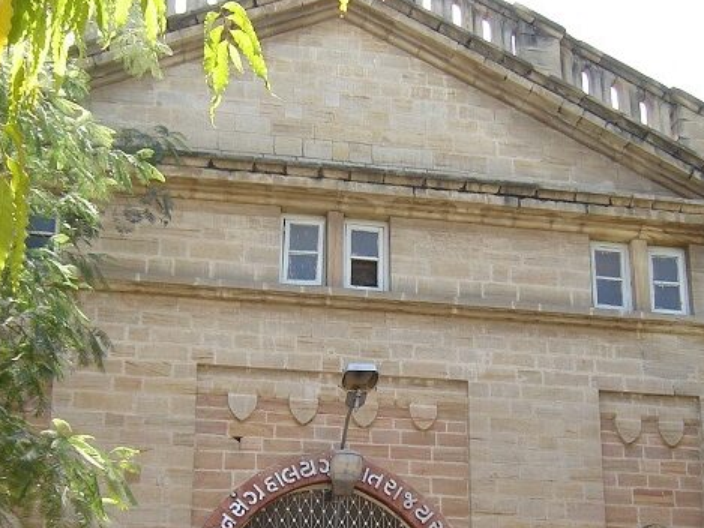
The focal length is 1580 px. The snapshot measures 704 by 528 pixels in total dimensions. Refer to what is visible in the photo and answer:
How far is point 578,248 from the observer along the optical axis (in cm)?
1725

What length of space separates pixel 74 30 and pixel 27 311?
8.79 metres

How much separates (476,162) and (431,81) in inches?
42.1

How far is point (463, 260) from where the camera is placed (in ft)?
55.4

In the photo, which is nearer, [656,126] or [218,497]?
[218,497]

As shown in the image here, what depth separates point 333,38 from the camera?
17.7 metres

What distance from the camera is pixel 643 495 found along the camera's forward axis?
639 inches

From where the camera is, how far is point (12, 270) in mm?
3499

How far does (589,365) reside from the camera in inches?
655

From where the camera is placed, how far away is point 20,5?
12.2 feet

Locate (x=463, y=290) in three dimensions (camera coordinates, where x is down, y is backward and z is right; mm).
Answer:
(278, -16702, 1176)

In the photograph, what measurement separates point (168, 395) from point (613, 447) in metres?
4.65

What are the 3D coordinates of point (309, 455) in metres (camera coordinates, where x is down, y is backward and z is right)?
(1.89, -15.58, -0.41)

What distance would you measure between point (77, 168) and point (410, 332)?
4.96m

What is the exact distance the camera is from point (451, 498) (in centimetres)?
1581

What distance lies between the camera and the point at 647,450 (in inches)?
648

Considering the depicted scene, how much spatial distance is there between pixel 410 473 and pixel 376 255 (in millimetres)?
2410

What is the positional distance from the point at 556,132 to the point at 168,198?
15.2 ft

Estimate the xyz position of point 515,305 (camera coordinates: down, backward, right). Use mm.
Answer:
(436, -16671, 1729)
